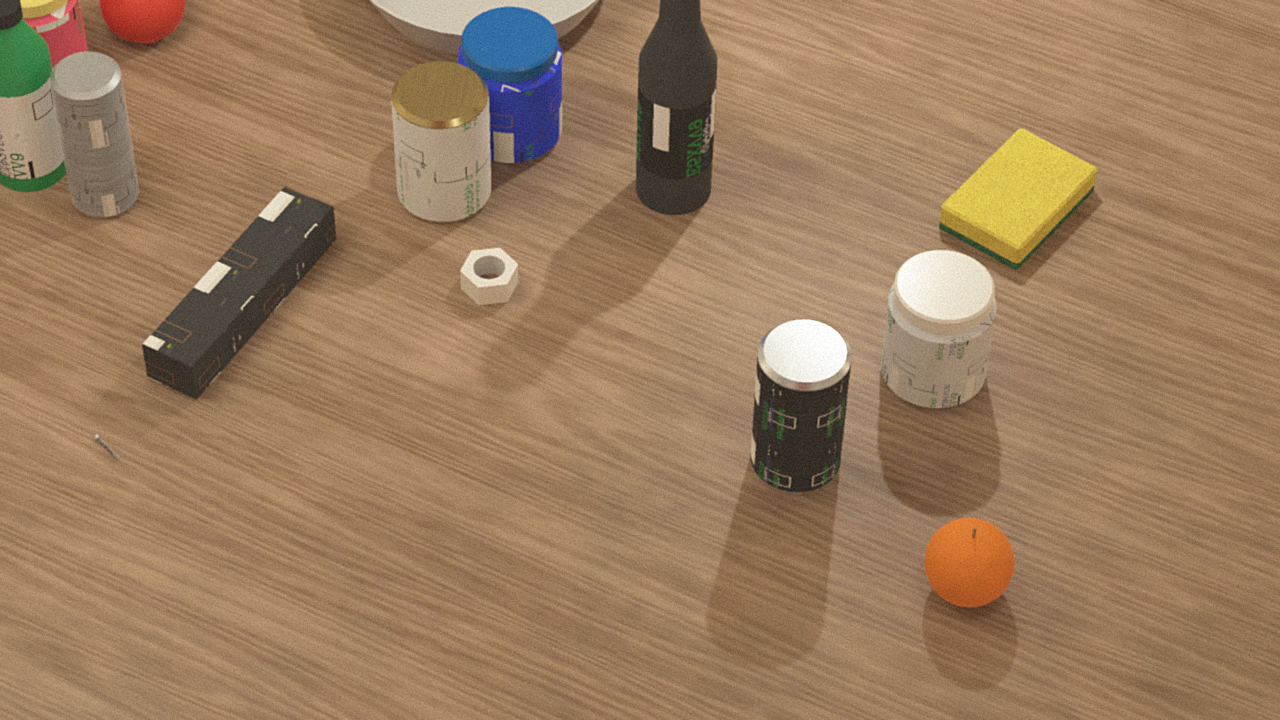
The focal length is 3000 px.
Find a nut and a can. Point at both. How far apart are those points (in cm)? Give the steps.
Nut: pixel (489, 265), depth ≈ 230.1 cm
Can: pixel (800, 405), depth ≈ 209.2 cm
Offset in the image plane ≈ 25.0 cm
Depth offset = 230.1 − 209.2 = 20.9 cm
Straight-line distance = √(offset in the image plane² + depth offset²) = √(25.0² + 20.9²) = 32.6 cm
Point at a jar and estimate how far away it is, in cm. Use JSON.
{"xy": [517, 80], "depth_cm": 231.8}
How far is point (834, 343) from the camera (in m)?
2.103
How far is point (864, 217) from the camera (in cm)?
235.5
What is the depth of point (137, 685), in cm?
204.8
